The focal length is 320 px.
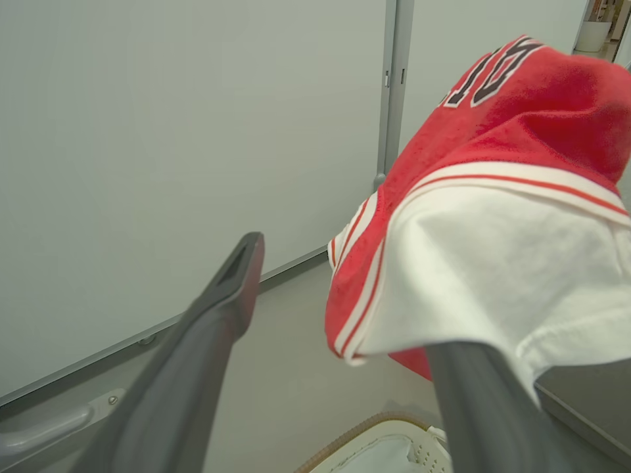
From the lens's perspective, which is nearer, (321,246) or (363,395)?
(363,395)

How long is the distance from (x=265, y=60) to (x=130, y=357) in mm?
688

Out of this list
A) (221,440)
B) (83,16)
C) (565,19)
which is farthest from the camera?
(565,19)

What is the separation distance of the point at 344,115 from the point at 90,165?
0.488 meters

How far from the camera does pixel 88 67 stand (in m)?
0.412

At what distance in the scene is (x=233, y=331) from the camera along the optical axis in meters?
0.082

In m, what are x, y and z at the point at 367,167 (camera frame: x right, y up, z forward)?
(0.132, 0.178, 0.806)

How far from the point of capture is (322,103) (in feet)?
2.124

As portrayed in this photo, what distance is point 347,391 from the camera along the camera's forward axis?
2.095 feet

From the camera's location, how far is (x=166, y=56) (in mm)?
457

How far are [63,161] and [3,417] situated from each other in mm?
546

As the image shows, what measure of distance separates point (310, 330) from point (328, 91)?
0.535 meters

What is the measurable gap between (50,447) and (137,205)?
1.392 ft

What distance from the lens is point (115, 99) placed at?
1.473 ft

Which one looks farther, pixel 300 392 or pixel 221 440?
pixel 300 392

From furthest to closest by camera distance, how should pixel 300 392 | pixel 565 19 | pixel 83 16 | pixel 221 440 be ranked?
pixel 565 19, pixel 300 392, pixel 221 440, pixel 83 16

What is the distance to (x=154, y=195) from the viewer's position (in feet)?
1.798

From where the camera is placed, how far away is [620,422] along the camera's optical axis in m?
0.413

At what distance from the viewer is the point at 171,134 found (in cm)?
51.7

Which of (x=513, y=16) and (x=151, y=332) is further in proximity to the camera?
(x=513, y=16)

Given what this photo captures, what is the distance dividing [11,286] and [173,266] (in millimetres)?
248

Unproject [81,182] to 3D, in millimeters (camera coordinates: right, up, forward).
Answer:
(-357, 83, 477)

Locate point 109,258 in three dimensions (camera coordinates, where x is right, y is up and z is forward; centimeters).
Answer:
(-36.1, -3.8, 55.6)
